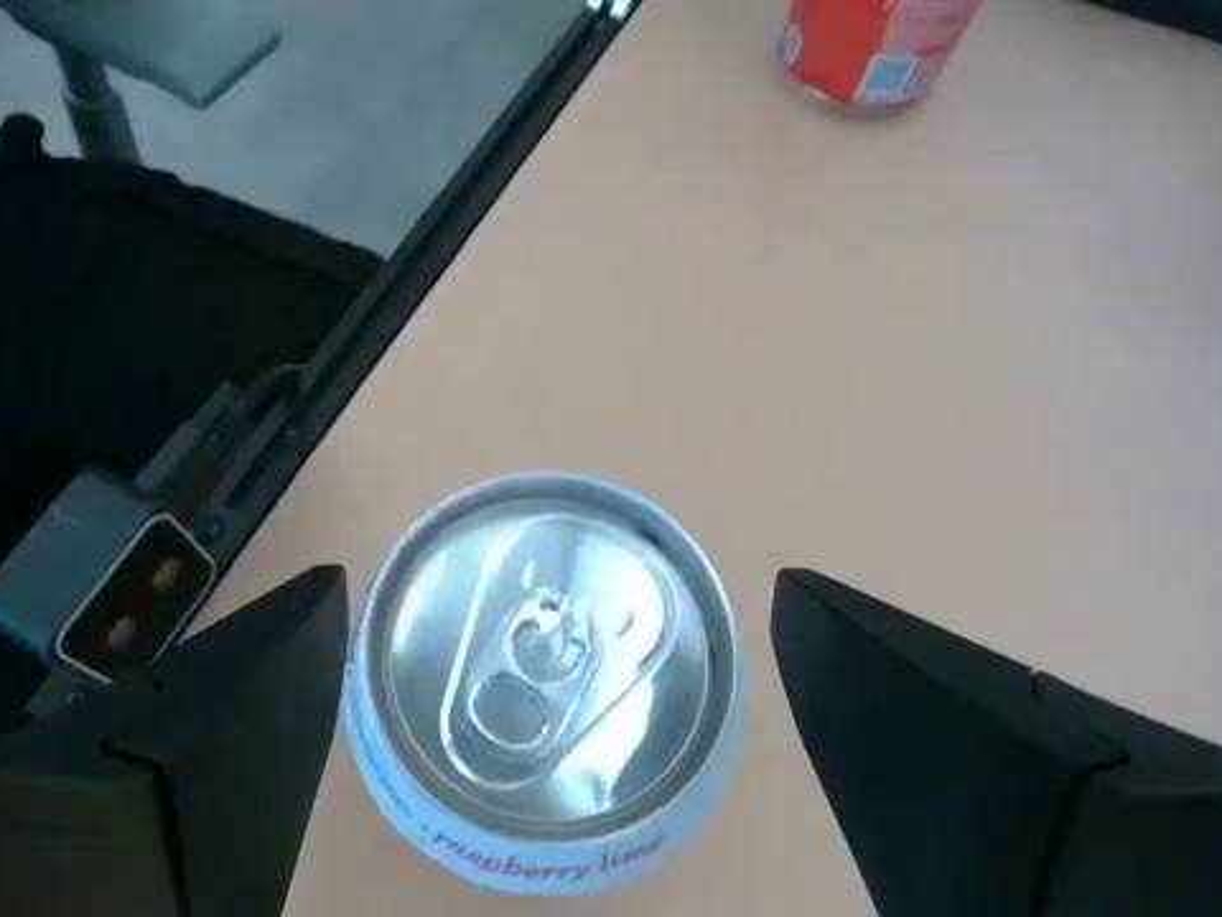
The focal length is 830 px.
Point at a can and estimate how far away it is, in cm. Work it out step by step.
Position in the image: (866, 47)
Edge pixels: (782, 54), (948, 54)
Size in the image = 948 - 782 = 166 px
Physical size ≈ 6.2 cm
Distance = focal length * physical size / size in the image = 830 * 6.2 / 166 = 31.0 cm
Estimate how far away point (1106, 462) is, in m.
0.272
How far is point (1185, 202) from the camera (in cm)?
32.0
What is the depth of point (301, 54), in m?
1.287
